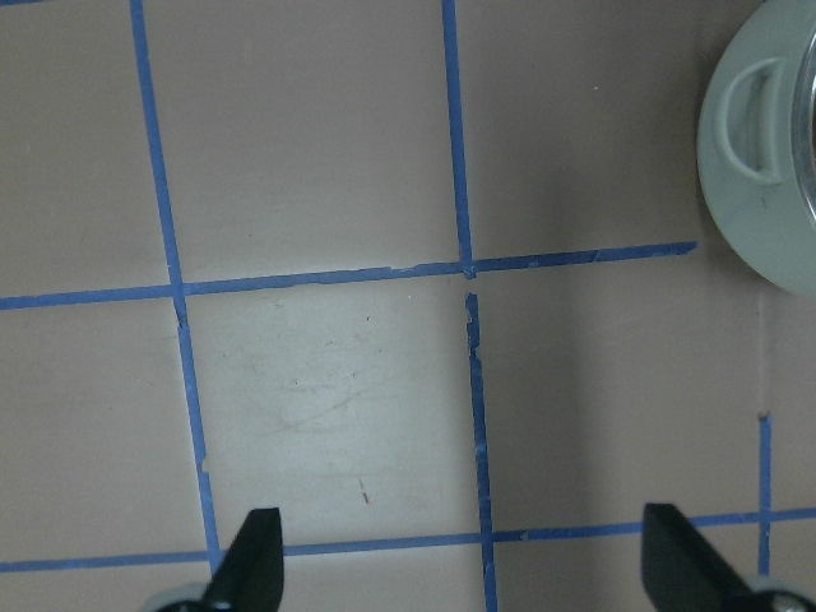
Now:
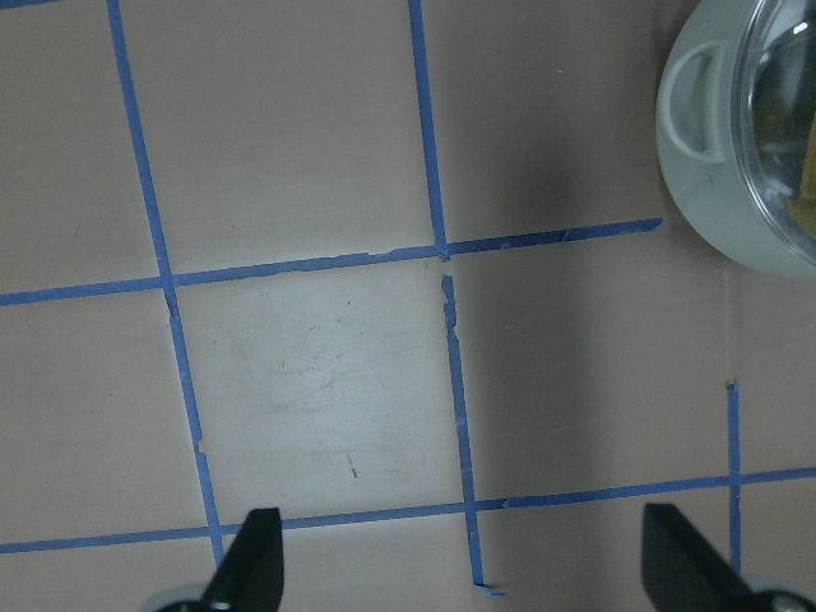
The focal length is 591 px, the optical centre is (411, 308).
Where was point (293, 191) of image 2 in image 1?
[315, 200]
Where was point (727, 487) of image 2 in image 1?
[757, 524]
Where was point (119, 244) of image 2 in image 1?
[128, 248]
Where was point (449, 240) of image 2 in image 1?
[475, 257]
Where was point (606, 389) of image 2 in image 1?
[633, 418]
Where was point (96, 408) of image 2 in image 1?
[95, 421]
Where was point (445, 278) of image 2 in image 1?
[469, 296]
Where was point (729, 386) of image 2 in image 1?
[762, 418]
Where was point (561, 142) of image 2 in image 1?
[596, 159]
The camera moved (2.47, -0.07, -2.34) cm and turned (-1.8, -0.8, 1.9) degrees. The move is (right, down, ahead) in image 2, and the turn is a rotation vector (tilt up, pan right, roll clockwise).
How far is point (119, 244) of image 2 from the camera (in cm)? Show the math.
In image 1: (128, 248)
Lens distortion: small
Without the rotation = (128, 248) rotated by (1.8, 0.8, -1.9) degrees = (135, 239)
Disparity in x = 135 - 119 = 16 px
Pixels from centre = 135 - 411 = -276 px
Depth = (focal length * move right - pixels from centre * move ahead) / disparity = (591 * 2.47 - (-276) * (-2.34)) / 16 = (1459.77 - 645.84) / 16 = 813.93 / 16 = 50.9 cm
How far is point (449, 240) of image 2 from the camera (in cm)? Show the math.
In image 1: (475, 257)
Lens distortion: small
Without the rotation = (475, 257) rotated by (1.8, 0.8, -1.9) degrees = (482, 236)
Disparity in x = 482 - 449 = 33 px
Pixels from centre = 482 - 411 = 71 px
Depth = (focal length * move right - pixels from centre * move ahead) / disparity = (591 * 2.47 - 71 * (-2.34)) / 33 = (1459.77 - (-166.14)) / 33 = 1625.91 / 33 = 49.3 cm
